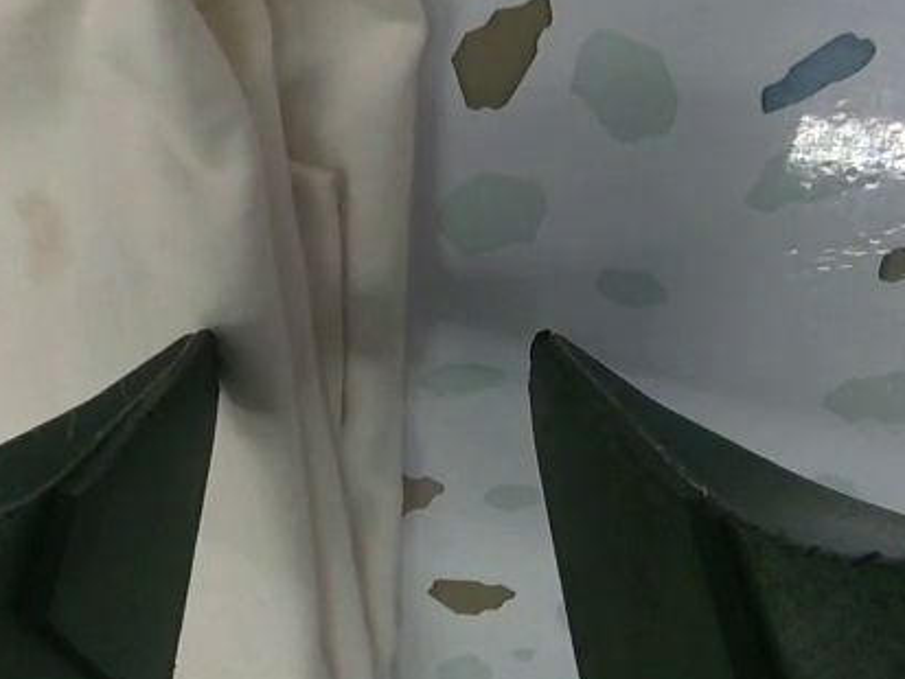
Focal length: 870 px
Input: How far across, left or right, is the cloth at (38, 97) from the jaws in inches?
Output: Left: 2.2 in.
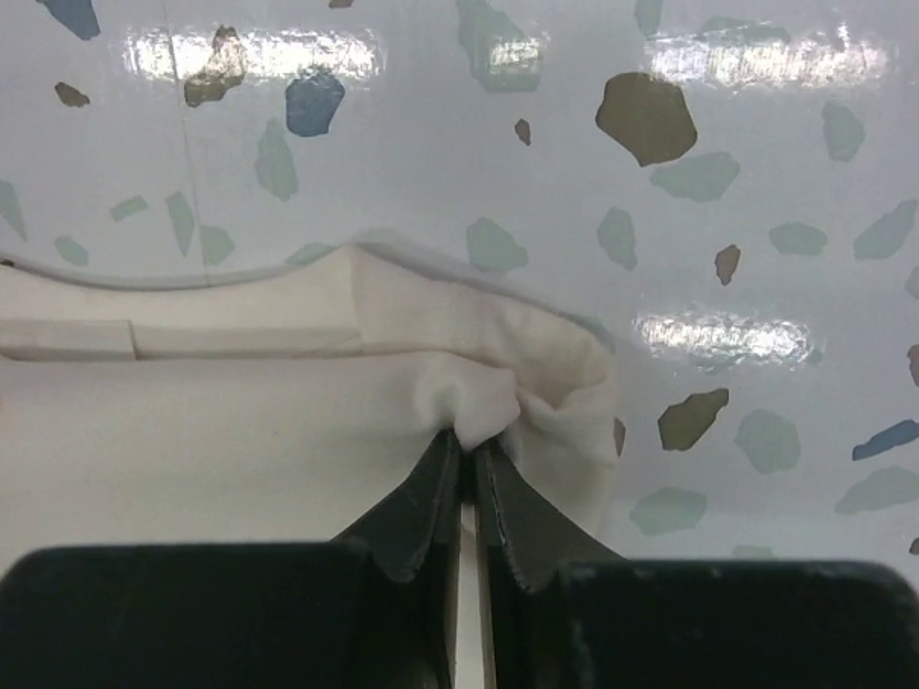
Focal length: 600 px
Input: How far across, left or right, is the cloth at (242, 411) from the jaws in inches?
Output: Left: 2.2 in.
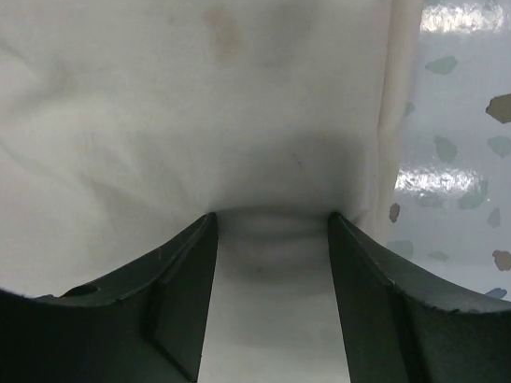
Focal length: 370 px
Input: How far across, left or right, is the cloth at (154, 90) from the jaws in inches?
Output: Left: 1.7 in.
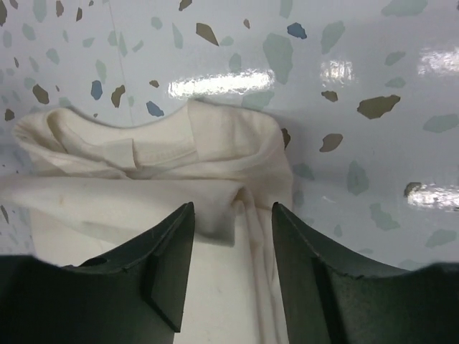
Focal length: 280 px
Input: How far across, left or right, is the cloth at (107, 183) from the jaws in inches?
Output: Left: 3.2 in.
